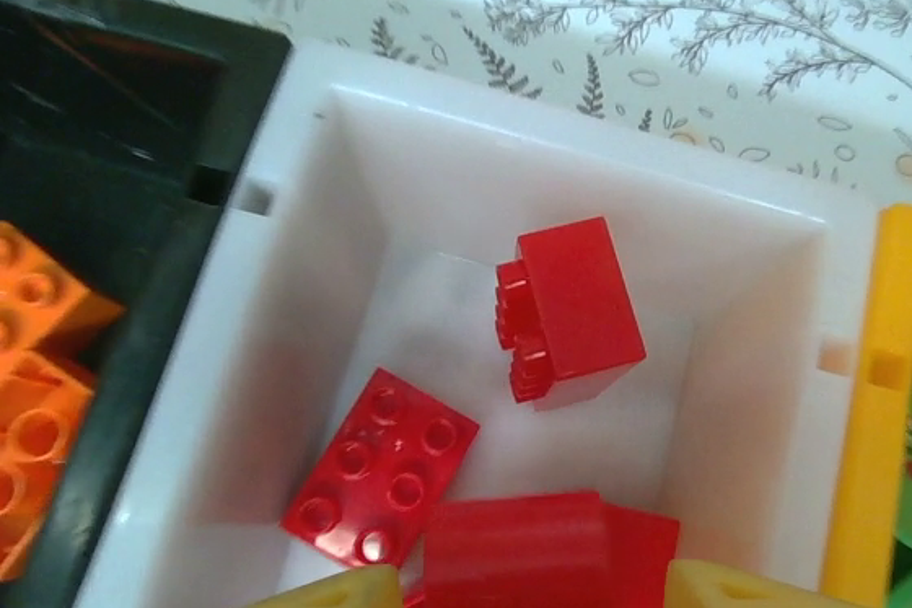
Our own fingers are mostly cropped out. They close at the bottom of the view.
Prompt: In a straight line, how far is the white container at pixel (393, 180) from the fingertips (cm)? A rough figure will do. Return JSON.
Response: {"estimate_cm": 10}

